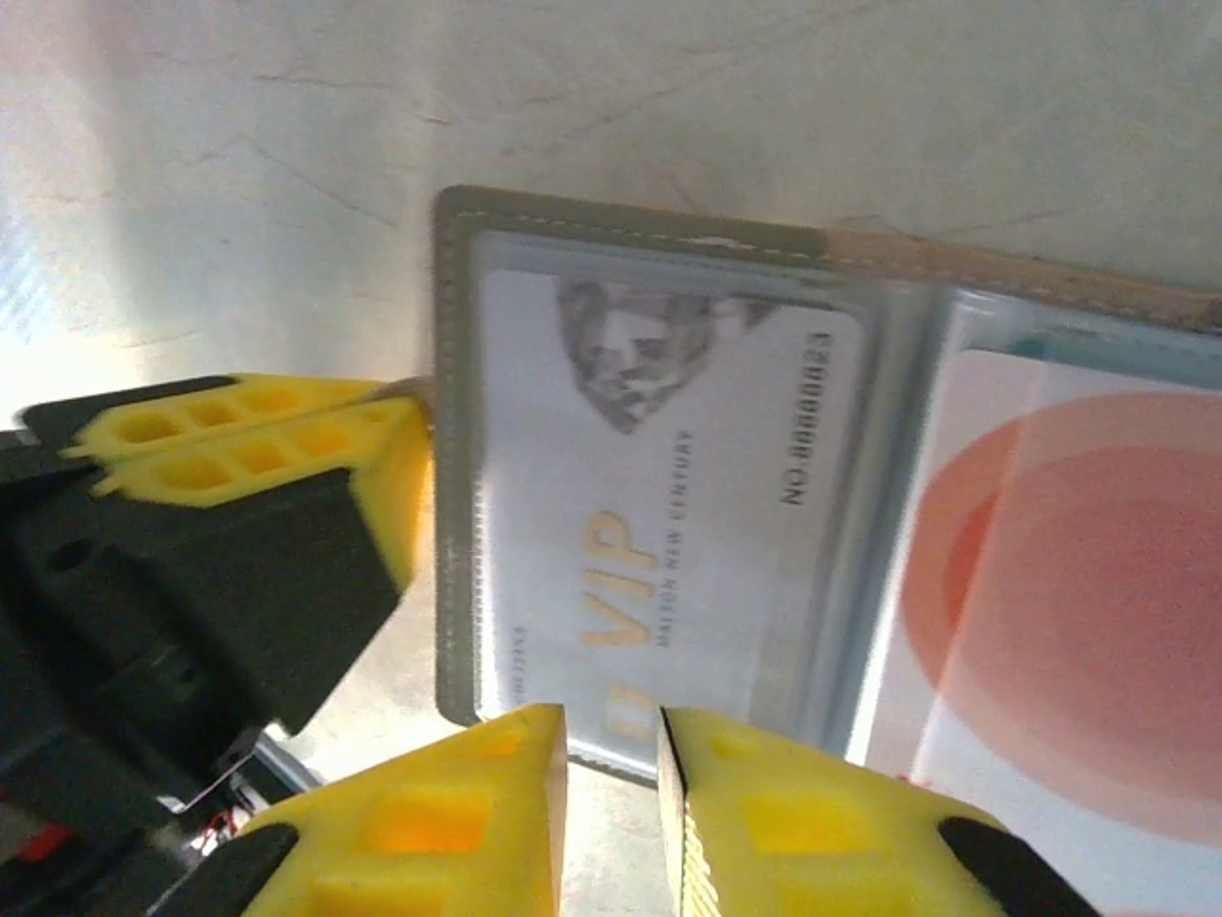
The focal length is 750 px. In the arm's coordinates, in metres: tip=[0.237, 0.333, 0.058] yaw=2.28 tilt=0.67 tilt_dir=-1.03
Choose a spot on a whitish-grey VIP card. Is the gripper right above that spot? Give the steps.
Whitish-grey VIP card: at (652, 518)
Going straight down, the gripper lands at: (743, 626)
Error right in the image ≈ -0.015 m
Error up in the image ≈ 0.016 m
Image right, in the arm's axes = (cos(yaw), sin(yaw)) = (cos(2.28), sin(2.28)) = (-0.651, 0.759)
Image up, in the arm's axes = (-sin(yaw), cos(yaw)) = (-0.759, -0.651)
Move = error right × image right + error up × image up = -0.015 × (-0.651, 0.759) + 0.016 × (-0.759, -0.651) = (-0.002, -0.022) m
Goal = tip + move = (0.237, 0.333) + (-0.002, -0.022) = (0.235, 0.311) m
Length of the move = √((-0.002)² + (-0.022)²) = 0.022 m
Lined up (within 0.02 m)? 0.022 ≥ 0.02, so no
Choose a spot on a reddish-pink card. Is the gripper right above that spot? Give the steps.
Reddish-pink card: at (1070, 633)
Going straight down, the gripper lands at: (743, 626)
Error right in the image ≈ 0.042 m
Error up in the image ≈ 0.013 m
Image right, in the arm's axes = (cos(yaw), sin(yaw)) = (cos(2.28), sin(2.28)) = (-0.651, 0.759)
Image up, in the arm's axes = (-sin(yaw), cos(yaw)) = (-0.759, -0.651)
Move = error right × image right + error up × image up = 0.042 × (-0.651, 0.759) + 0.013 × (-0.759, -0.651) = (-0.037, 0.023) m
Goal = tip + move = (0.237, 0.333) + (-0.037, 0.023) = (0.200, 0.356) m
Length of the move = √((-0.037)² + 0.023²) = 0.044 m
Lined up (within 0.02 m)? 0.044 ≥ 0.02, so no
